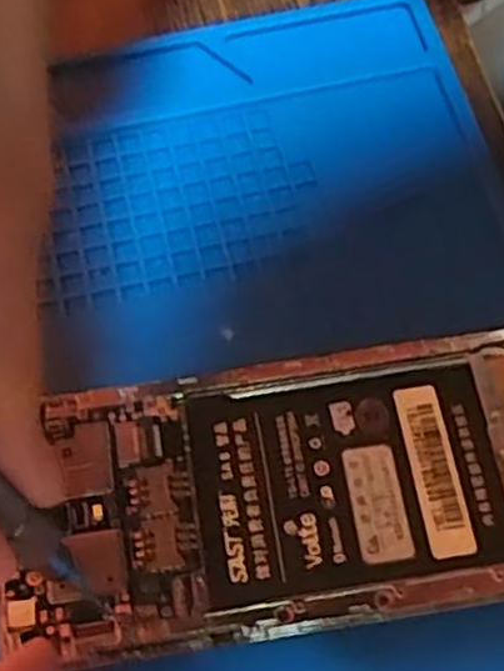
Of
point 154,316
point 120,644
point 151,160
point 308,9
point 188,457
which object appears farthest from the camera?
point 308,9

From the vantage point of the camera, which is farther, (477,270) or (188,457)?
(477,270)

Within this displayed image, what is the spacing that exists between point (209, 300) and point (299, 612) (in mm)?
93

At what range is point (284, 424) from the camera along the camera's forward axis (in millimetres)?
211

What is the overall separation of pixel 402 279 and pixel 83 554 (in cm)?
11.3

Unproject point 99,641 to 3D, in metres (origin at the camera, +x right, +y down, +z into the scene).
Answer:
(-0.034, 0.068, 0.179)

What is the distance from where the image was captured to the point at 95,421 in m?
0.211

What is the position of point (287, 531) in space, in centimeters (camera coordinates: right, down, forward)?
(0.8, 4.7, 19.5)

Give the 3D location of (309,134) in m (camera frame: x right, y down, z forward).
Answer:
(0.017, -0.058, 0.273)

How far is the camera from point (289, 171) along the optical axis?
0.264 metres

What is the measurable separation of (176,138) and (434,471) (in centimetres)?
13.3

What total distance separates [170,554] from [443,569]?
0.206 ft

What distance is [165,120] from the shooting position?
0.276 m

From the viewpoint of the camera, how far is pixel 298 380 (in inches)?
8.54

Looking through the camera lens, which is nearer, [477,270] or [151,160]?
[477,270]

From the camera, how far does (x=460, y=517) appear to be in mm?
194

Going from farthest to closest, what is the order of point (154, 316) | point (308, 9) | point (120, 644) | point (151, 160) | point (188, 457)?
point (308, 9) > point (151, 160) > point (154, 316) > point (188, 457) > point (120, 644)

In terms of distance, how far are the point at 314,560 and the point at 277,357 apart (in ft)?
0.186

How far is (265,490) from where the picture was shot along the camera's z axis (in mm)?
201

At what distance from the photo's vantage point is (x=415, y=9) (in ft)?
0.977

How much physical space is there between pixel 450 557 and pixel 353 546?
0.023 metres

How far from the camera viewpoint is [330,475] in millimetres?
202
